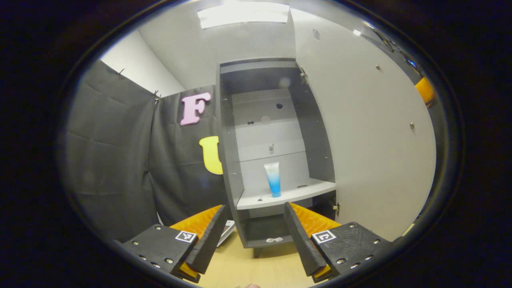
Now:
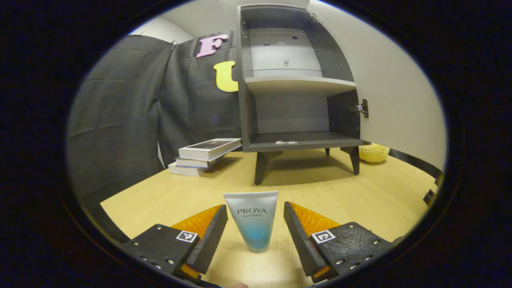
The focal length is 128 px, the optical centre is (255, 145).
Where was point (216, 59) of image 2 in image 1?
[201, 130]
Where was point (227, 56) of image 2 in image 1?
[212, 127]
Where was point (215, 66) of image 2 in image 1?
[201, 142]
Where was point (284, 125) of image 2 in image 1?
[275, 212]
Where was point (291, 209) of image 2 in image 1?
on the gripper
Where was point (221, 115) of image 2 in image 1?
[213, 195]
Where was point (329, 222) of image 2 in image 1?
on the gripper
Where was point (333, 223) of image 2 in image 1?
on the gripper
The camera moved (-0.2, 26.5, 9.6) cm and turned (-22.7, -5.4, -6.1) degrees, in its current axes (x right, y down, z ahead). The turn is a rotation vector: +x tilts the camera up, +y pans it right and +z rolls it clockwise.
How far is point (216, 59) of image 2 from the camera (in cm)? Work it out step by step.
Same point in image 1: (201, 130)
Lens distortion: too large to triangulate
Estimated depth ≈ 77.4 cm
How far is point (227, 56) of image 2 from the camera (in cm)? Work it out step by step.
Same point in image 1: (212, 127)
Lens distortion: too large to triangulate
Estimated depth ≈ 77.1 cm
